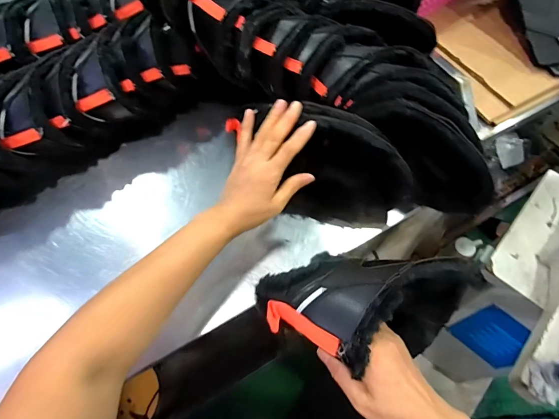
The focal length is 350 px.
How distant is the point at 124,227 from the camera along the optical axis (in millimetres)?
546

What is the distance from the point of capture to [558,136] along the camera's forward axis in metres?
1.483

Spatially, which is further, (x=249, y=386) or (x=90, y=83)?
(x=249, y=386)

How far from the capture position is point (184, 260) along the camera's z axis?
1.254ft

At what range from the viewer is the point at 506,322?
0.692 metres

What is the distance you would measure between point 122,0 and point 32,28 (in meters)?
0.153

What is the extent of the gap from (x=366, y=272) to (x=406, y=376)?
0.306 feet

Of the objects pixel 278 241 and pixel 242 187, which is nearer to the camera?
pixel 242 187

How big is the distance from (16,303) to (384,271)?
1.592 feet

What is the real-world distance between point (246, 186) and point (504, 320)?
0.623m

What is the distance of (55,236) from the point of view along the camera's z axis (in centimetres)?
52.3

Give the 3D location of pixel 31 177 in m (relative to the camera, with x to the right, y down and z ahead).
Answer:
(-0.369, -0.048, 0.549)

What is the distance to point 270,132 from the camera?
1.386ft

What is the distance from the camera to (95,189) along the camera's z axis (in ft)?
1.850

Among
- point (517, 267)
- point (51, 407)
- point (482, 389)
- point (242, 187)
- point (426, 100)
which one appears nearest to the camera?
point (51, 407)

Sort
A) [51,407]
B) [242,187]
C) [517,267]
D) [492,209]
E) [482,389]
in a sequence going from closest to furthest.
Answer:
1. [51,407]
2. [242,187]
3. [517,267]
4. [482,389]
5. [492,209]

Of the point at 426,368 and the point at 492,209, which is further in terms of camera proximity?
the point at 492,209

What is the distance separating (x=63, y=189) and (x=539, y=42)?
33.39 inches

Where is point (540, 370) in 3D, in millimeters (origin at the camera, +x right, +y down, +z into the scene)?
(359, 221, 469)

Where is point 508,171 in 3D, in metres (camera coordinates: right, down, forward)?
(0.928, -0.155, 1.386)

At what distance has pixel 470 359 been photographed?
1.043 m

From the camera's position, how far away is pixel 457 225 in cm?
126.7

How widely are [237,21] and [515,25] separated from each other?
0.595m
